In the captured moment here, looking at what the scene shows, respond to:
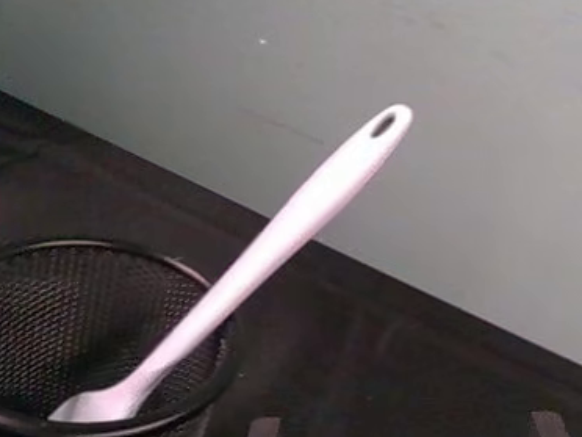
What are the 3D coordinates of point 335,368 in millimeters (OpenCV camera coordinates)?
(26, 86, 356)

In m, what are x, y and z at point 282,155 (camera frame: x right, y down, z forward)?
(-0.009, -0.080, 0.792)

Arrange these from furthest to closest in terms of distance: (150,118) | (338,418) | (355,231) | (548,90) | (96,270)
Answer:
(150,118) → (355,231) → (548,90) → (338,418) → (96,270)

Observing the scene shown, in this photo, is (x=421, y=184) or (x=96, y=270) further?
(x=421, y=184)

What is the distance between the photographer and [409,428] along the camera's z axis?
33.2 centimetres

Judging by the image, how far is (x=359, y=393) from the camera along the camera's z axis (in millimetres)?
344

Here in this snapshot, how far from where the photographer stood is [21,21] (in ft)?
2.867

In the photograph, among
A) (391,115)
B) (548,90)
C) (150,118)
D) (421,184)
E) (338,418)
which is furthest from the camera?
(150,118)

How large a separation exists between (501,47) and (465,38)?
1.58 inches

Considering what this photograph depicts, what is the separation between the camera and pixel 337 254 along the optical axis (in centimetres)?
45.1

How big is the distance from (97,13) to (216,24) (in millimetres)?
172

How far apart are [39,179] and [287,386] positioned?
227mm

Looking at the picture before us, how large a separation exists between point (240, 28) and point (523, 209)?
0.400 m

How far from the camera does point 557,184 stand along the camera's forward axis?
665mm

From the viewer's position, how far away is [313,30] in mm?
713

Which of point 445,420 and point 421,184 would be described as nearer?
point 445,420

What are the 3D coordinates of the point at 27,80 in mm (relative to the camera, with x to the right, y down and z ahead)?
(-367, -194, 907)

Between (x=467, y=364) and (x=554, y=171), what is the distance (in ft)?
1.195

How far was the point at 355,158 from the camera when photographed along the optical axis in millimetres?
199

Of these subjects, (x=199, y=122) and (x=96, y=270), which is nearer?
(x=96, y=270)

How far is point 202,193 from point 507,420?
0.265 metres

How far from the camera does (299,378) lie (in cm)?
34.5

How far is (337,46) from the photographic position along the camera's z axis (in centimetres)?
70.9
